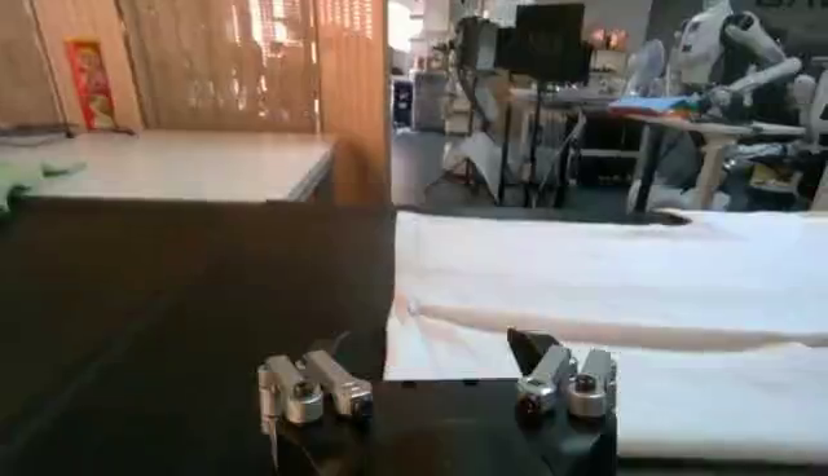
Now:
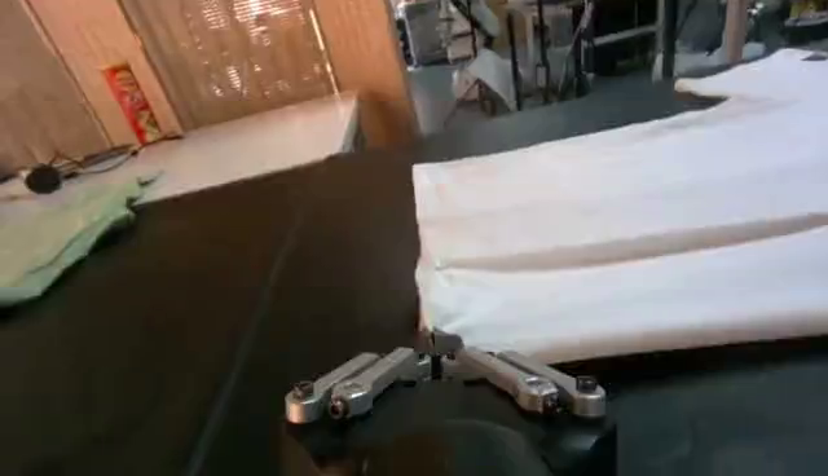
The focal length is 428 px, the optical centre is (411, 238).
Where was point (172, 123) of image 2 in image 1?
[133, 116]
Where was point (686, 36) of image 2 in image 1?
[664, 170]
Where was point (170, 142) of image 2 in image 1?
[116, 135]
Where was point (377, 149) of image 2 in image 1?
[328, 206]
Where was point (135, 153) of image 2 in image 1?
[70, 136]
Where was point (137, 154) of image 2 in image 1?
[74, 138]
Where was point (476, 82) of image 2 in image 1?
[465, 160]
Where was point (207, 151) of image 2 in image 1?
[149, 156]
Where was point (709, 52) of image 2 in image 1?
[683, 190]
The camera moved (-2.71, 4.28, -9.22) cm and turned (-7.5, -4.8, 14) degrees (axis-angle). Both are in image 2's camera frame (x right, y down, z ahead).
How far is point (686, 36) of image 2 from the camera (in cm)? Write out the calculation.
In image 1: (664, 170)
Lens distortion: small
Without the rotation = (664, 170) rotated by (7.5, 4.8, -14) degrees = (693, 35)
Shift in x = 693 - 686 = 7 px, too small to triangulate
Depth: about 287.6 cm
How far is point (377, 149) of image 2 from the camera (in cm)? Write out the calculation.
In image 1: (328, 206)
Lens distortion: small
Without the rotation = (328, 206) rotated by (7.5, 4.8, -14) degrees = (351, 167)
Shift in x = 351 - 377 = -26 px
Pixels from centre = 351 - 411 = -60 px
Depth = (focal length * move right - pixels from centre * move ahead) / shift = (428 * (-2.71) - (-60) * (-9.22)) / (-26) = (-1159.88 - 553.2) / (-26) = -1713.08 / (-26) = 65.9 cm
